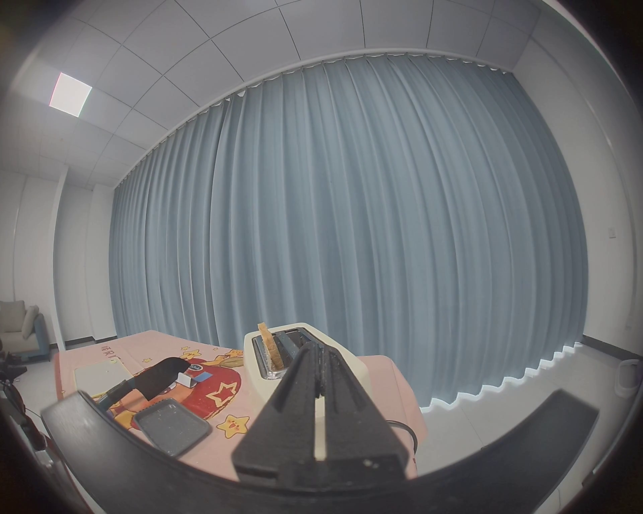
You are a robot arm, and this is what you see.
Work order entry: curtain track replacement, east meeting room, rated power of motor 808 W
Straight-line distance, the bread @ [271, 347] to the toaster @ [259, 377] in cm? 4.2 cm.
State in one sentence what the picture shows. It shows a wide-angle view past a dark gripper of a toaster with bread in it on a pink patterned table, in front of a long blue-grey curtain.
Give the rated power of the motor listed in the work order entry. 808 W
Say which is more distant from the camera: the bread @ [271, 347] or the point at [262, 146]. The point at [262, 146].
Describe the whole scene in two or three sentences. A dark gripper reaches over a table with a pink, cartoon-patterned cover, where a white toaster holds a slice of bread. A grey tray and a black object lie to the left of the toaster. Behind the table, a long blue-grey curtain hangs across a room with white walls and a tiled ceiling.
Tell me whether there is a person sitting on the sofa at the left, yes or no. No, nobody is sitting there.
